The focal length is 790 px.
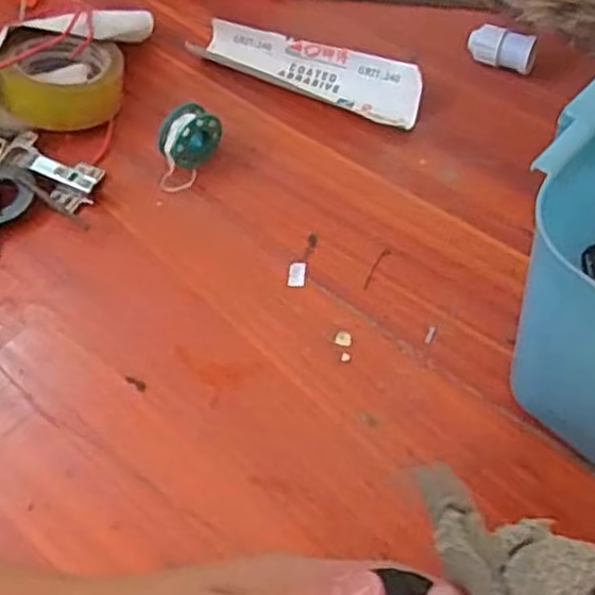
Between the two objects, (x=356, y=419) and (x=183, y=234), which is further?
(x=183, y=234)

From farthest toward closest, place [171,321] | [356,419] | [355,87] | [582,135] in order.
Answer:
[355,87] > [171,321] > [356,419] > [582,135]

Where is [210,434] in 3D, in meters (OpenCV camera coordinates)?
(-0.061, 0.097, 0.583)

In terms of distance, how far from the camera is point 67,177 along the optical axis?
0.696m

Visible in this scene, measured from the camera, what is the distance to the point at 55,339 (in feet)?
2.085

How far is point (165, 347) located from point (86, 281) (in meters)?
0.098

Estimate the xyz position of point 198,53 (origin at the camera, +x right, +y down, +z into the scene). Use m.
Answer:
(-0.100, -0.246, 0.786)

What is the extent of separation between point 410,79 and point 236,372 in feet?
1.081

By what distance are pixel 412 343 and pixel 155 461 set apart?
0.676 feet

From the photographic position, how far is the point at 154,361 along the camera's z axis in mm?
619

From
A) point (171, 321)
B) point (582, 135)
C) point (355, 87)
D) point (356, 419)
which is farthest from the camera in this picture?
point (355, 87)

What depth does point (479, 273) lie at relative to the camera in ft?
2.082

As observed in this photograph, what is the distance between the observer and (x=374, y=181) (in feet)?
2.287

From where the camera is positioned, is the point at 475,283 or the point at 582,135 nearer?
the point at 582,135

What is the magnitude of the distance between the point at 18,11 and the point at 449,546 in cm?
80.9

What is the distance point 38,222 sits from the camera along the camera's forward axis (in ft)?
2.282

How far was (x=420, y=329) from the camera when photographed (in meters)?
0.614

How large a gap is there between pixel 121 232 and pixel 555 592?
53.0 cm

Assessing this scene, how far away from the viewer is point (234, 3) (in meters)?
0.852

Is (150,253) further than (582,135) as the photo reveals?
Yes

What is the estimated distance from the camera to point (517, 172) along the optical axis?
0.689 meters

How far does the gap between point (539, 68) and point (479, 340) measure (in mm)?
329

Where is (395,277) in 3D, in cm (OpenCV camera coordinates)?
(8.1, -1.6, 64.2)
